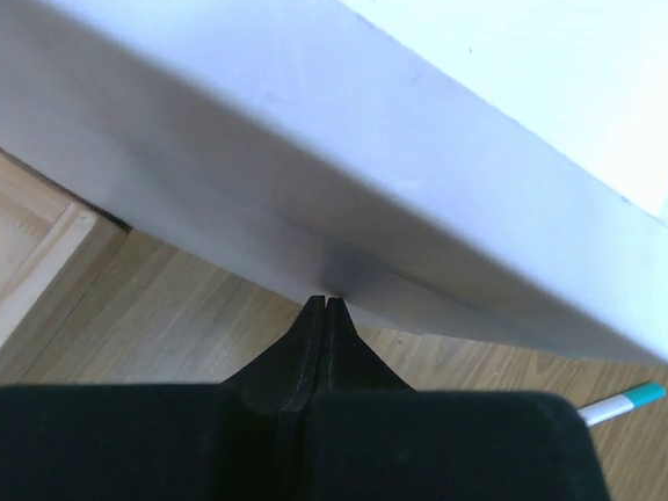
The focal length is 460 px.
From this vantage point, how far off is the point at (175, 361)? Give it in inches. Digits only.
11.0
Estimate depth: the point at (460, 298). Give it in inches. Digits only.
3.2
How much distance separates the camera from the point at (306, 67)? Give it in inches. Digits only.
2.1
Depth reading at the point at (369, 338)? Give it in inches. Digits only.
11.9
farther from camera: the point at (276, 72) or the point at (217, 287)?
point at (217, 287)
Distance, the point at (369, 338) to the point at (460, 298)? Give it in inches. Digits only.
8.8
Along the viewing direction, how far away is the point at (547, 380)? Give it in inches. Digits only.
12.5
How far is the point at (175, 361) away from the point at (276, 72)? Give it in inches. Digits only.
10.2
